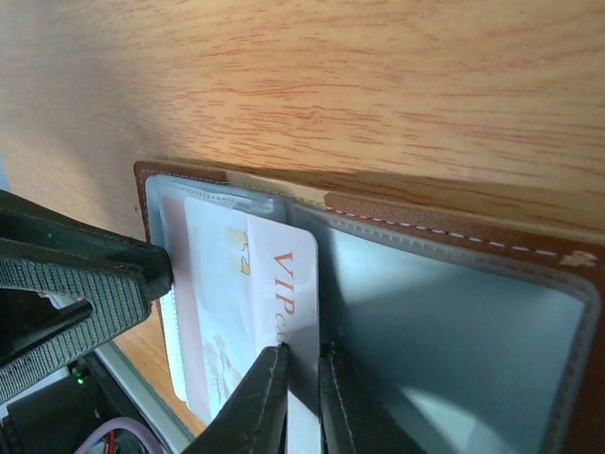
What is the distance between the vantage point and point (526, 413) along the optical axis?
6.3 centimetres

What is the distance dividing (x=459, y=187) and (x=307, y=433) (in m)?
0.071

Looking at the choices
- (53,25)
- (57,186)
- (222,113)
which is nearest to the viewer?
(222,113)

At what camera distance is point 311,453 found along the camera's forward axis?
0.097 m

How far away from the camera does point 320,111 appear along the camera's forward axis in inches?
3.22

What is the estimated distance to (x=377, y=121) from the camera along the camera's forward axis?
73 millimetres

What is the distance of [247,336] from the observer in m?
0.108

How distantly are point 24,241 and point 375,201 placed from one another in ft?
0.412

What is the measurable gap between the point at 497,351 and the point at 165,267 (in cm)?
10.8

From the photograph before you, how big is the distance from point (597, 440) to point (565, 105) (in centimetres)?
4.9

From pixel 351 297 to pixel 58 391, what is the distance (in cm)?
32.5

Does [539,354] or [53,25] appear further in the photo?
[53,25]

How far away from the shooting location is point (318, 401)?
0.090 metres

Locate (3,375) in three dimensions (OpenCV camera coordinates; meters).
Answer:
(-0.084, 0.042, 0.108)

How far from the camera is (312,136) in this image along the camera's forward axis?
8.6cm

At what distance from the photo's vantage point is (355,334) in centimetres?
8.5

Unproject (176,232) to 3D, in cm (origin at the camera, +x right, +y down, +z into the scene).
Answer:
(-4.1, 0.2, 12.7)

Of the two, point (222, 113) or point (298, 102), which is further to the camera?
point (222, 113)

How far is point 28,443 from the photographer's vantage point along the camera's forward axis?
27.9 centimetres

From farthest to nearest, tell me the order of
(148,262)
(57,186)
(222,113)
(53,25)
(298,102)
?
(57,186) > (53,25) > (148,262) > (222,113) > (298,102)

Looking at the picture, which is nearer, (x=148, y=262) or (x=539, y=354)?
(x=539, y=354)

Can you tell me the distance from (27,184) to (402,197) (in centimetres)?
40.2

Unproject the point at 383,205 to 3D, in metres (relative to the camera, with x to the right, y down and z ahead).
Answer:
(0.015, -0.004, 0.074)
